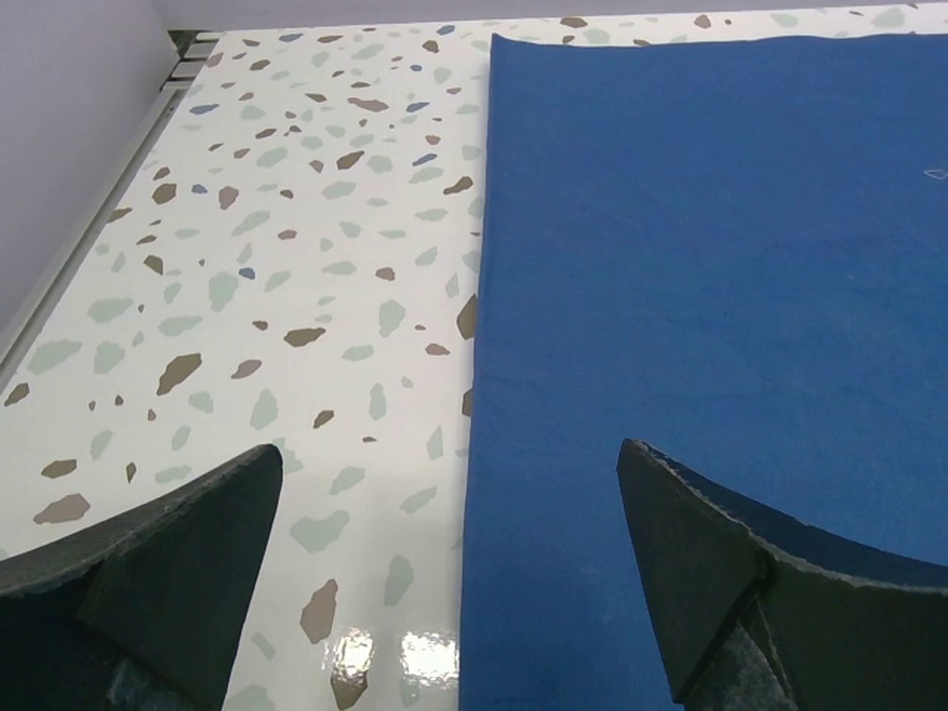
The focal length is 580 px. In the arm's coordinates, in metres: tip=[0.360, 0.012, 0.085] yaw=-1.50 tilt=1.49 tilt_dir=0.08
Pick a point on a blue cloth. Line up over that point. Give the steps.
Blue cloth: pixel (716, 273)
Going straight down, the gripper lands at: (475, 549)
Error right in the image: about 0.114 m
Error up in the image: about 0.127 m
Image right, in the arm's axes = (cos(yaw), sin(yaw)) = (cos(-1.50), sin(-1.50)) = (0.071, -0.997)
Image up, in the arm's axes = (-sin(yaw), cos(yaw)) = (0.997, 0.071)
Move = error right * image right + error up * image up = 0.114 * (0.071, -0.997) + 0.127 * (0.997, 0.071) = (0.135, -0.105) m
Goal = tip + move = (0.360, 0.012) + (0.135, -0.105) = (0.495, -0.093) m
Length of the move = sqrt(0.135^2 + (-0.105)^2) = 0.171 m
Lined up to begin with (within 0.02 m)? 0.171 >= 0.02, so no
